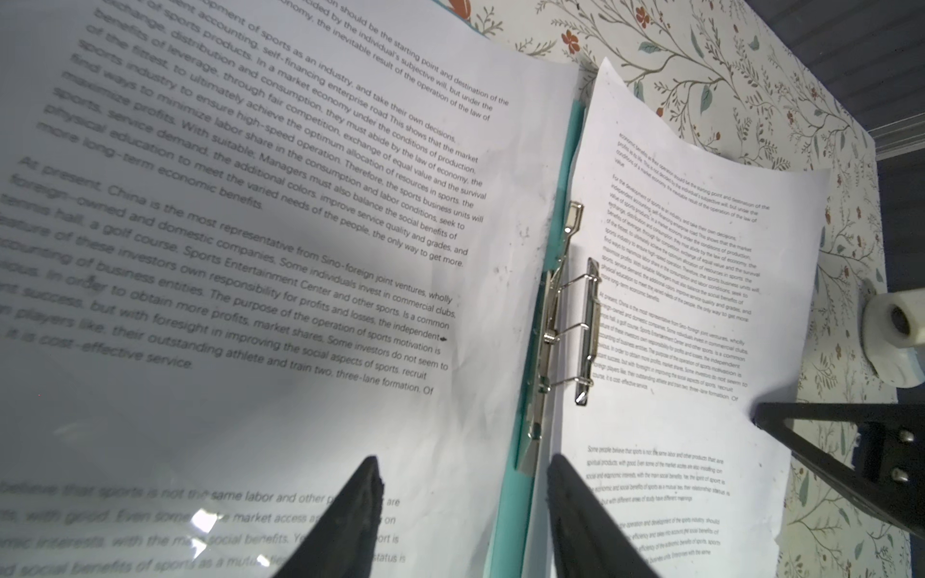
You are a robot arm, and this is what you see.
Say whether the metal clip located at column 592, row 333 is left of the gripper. No
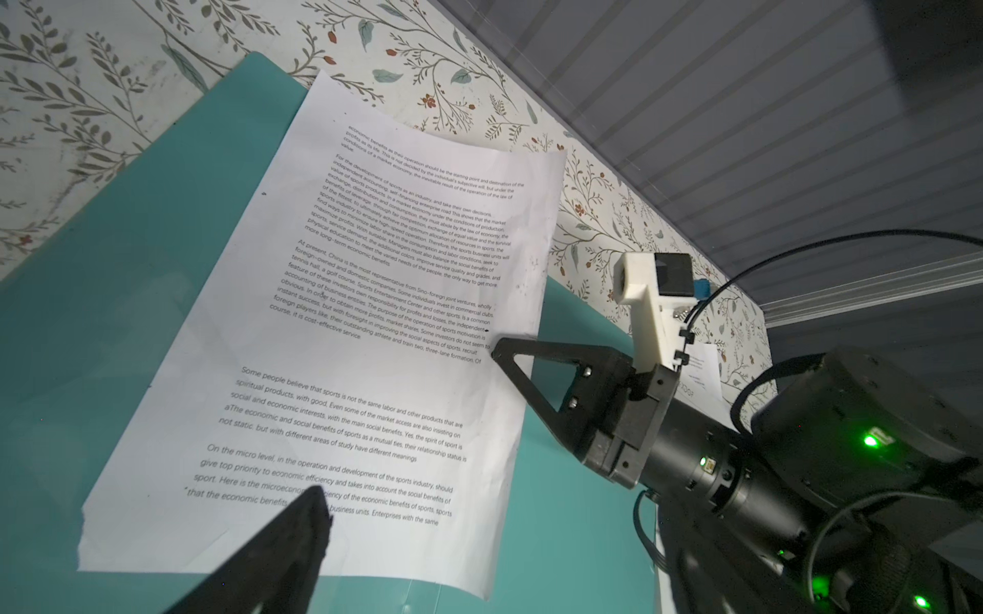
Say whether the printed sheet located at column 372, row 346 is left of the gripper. Yes
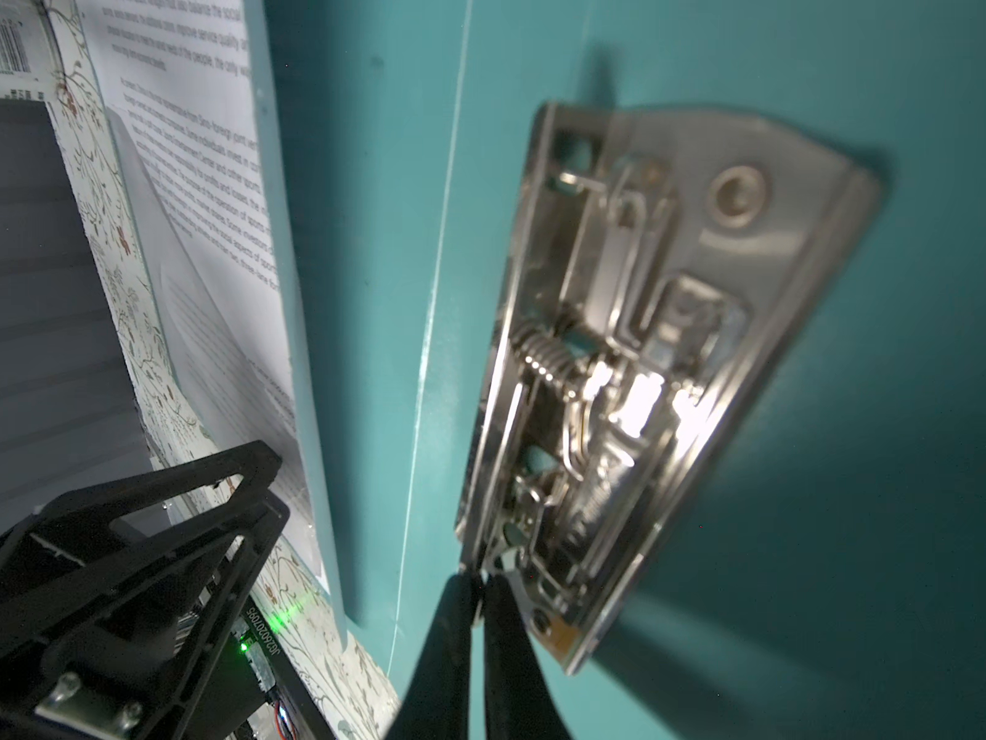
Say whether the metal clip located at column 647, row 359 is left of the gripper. No
